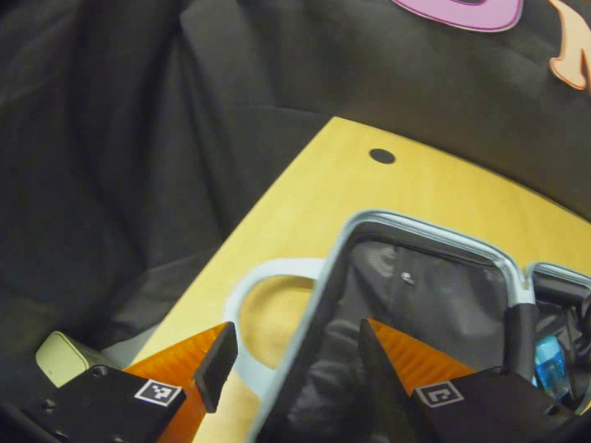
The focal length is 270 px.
Is the point at <169, 339> or is the point at <379, 406> the farther one from the camera?
the point at <169, 339>
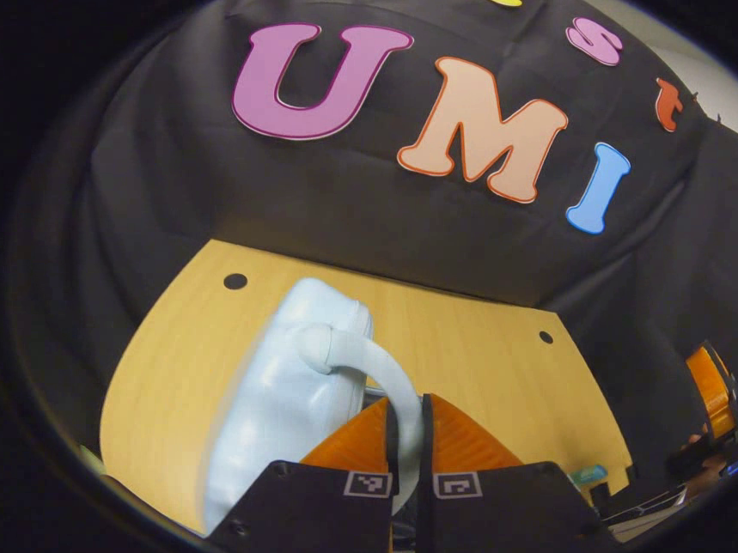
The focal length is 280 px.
Is the point at <379, 455> or is the point at <230, 148> the farther one from the camera?
the point at <230, 148>
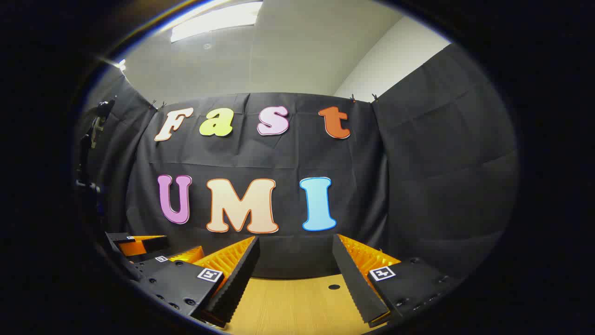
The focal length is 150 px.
Is the point at <192, 166> or is the point at <352, 125> the farther one from the camera?
the point at <352, 125>
